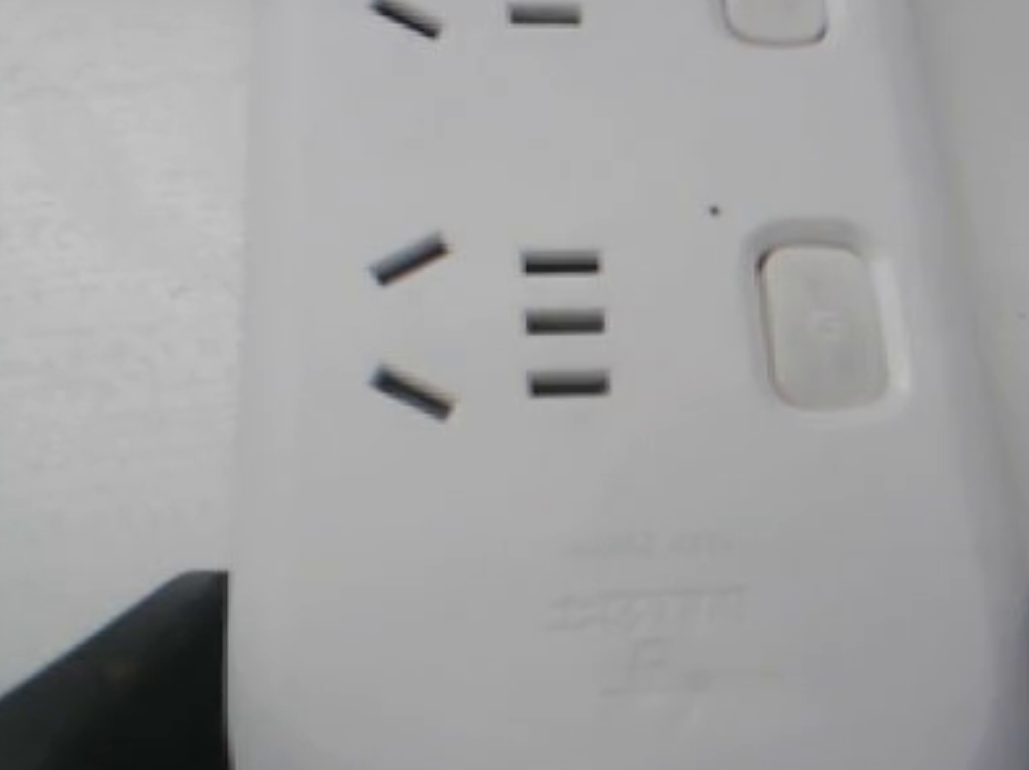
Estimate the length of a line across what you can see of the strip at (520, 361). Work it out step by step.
Real size: about 7.1 cm
Edges: (250, 361), (975, 361)
Size in pixels = 975 - 250 = 725 px
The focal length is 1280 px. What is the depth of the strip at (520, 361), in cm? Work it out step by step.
Depth = focal length * real size / size in pixels = 1280 * 7.1 / 725 = 12.5 cm
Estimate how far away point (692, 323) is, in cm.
12.5
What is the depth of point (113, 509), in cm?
13.8
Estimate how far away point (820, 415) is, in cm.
12.3
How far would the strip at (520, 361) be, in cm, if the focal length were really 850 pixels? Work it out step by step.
Depth = focal length * real size / size in pixels = 850 * 7.1 / 725 = 8.3 cm
